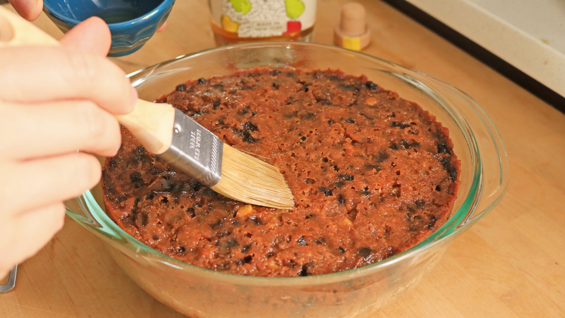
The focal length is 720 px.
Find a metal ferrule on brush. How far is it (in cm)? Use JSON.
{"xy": [195, 150], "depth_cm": 38.2}
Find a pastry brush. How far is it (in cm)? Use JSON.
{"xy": [205, 155], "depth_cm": 38.8}
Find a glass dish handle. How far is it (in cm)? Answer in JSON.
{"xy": [487, 156], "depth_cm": 44.2}
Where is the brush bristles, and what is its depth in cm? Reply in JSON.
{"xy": [252, 181], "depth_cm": 41.4}
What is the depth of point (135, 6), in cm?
48.9
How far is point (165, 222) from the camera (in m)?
0.42
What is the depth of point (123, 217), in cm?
42.7
